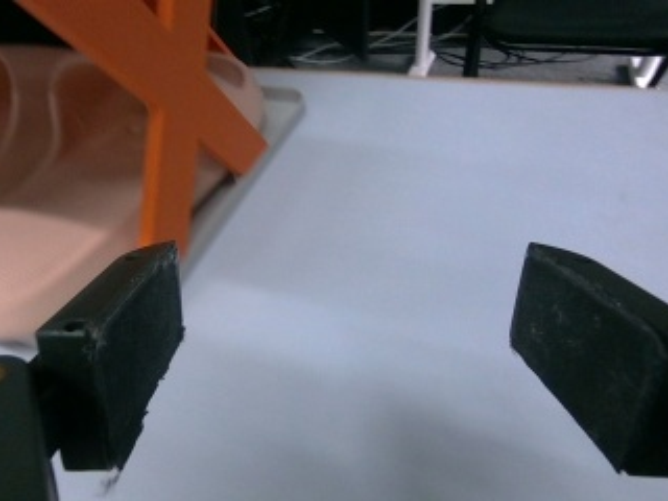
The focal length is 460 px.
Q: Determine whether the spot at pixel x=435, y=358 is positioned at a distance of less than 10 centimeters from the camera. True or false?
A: False.
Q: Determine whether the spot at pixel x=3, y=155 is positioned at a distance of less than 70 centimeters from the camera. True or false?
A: True.
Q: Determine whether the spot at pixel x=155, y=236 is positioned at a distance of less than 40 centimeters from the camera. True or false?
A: True.
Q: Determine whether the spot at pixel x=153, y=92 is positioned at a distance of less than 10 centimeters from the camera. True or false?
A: False.
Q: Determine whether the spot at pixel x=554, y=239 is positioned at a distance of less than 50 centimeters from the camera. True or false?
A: True.
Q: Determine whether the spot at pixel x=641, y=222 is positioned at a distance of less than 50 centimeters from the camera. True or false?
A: True.
